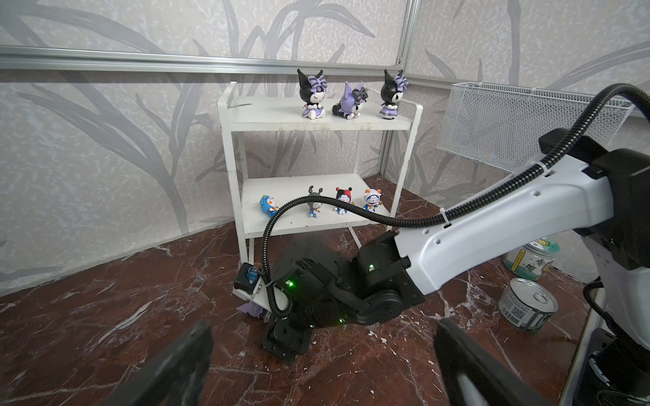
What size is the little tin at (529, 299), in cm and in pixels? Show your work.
Physical size ≈ 9.4 cm
Edges: (511, 323), (541, 286)
Size in pixels = √((541 - 511)² + (323 - 286)²) = 48 px
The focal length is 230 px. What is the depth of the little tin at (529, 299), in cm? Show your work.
Depth = focal length × physical size / size in pixels = 230 × 9.4 / 48 = 45.0 cm
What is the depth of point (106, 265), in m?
0.521
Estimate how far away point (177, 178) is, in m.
0.585
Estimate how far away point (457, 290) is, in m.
0.522
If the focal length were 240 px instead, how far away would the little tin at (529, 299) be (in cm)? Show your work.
Depth = focal length × physical size / size in pixels = 240 × 9.4 / 48 = 47.0 cm
